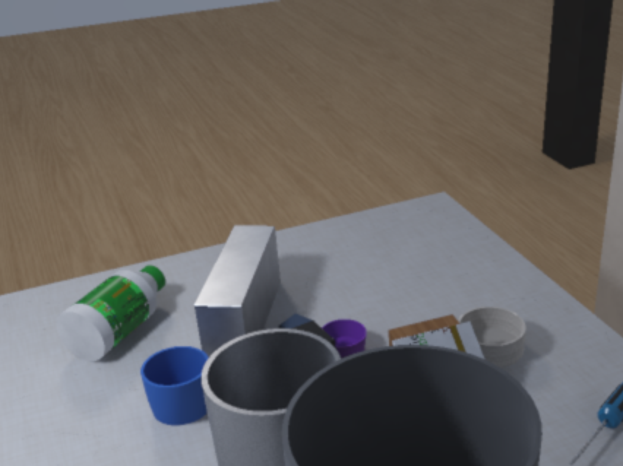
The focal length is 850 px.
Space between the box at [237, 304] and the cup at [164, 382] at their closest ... 29 millimetres
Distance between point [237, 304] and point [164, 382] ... 100 millimetres
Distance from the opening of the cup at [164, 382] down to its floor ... 40 millimetres
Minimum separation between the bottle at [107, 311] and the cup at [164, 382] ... 75 millimetres
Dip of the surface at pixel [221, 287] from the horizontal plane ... 0 deg
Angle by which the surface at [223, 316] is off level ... 90 deg
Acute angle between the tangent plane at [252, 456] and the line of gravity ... 1 deg
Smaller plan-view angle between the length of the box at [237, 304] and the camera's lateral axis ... 81 deg
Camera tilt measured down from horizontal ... 29 deg
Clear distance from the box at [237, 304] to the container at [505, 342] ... 204 millimetres
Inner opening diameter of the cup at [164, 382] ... 56 millimetres
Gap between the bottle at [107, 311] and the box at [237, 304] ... 69 millimetres
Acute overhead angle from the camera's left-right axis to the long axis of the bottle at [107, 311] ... 62 deg
